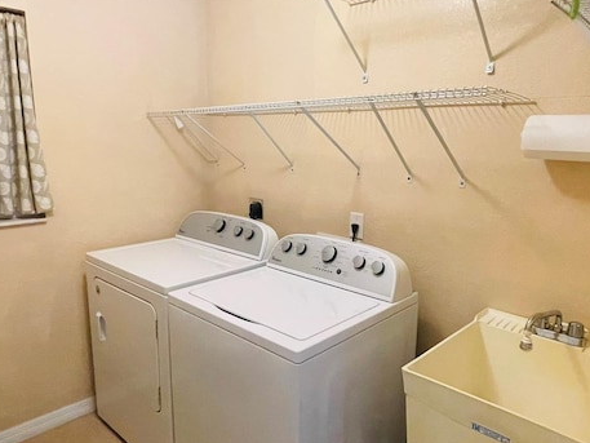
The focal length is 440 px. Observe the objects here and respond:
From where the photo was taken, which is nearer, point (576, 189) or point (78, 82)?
point (576, 189)

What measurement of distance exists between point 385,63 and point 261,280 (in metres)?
1.03

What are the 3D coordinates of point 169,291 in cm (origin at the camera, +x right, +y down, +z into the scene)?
(-48, 27, 166)

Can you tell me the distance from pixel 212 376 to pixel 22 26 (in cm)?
172

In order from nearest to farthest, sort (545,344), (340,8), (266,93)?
(545,344)
(340,8)
(266,93)

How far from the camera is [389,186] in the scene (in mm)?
1856

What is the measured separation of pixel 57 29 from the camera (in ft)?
6.67

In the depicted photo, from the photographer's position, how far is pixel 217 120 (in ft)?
8.64

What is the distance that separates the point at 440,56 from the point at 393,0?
32cm

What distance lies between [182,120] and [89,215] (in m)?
0.76

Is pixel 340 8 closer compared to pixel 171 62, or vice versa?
pixel 340 8

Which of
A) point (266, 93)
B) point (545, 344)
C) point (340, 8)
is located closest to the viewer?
point (545, 344)

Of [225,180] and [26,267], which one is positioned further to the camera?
[225,180]

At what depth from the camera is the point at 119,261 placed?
204 centimetres

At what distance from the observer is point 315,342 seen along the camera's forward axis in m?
1.26

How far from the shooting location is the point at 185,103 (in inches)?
101

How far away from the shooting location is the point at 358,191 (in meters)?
1.97

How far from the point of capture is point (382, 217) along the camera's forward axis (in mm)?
1894

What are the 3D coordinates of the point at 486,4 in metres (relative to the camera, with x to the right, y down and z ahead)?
(0.66, -0.75, 1.51)

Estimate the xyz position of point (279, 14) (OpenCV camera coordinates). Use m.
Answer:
(-0.08, -1.03, 2.18)

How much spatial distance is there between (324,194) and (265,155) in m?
0.47

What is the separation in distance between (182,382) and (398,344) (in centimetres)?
82

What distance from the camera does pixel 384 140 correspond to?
72.7 inches
